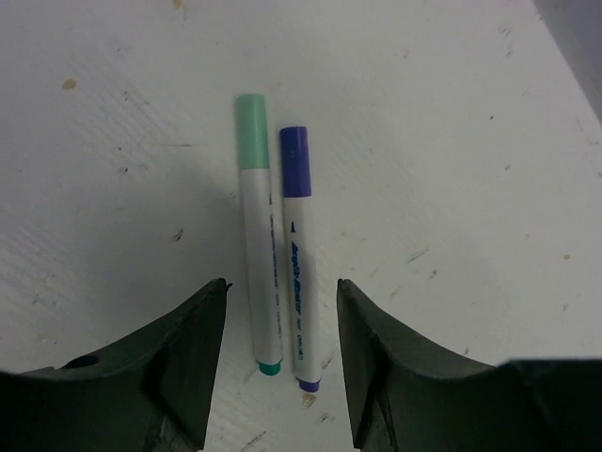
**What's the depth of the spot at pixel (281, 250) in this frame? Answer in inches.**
Roughly 6.7 in from the viewpoint.

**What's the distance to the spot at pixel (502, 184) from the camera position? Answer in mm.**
About 208 mm from the camera.

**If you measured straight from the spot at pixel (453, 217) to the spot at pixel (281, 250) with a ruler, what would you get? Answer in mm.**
Estimated: 98 mm.

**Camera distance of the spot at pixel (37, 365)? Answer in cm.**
Around 14.3 cm.

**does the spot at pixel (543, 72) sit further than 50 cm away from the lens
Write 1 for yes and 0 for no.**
0

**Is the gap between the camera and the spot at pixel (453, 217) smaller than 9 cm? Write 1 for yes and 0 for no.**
0

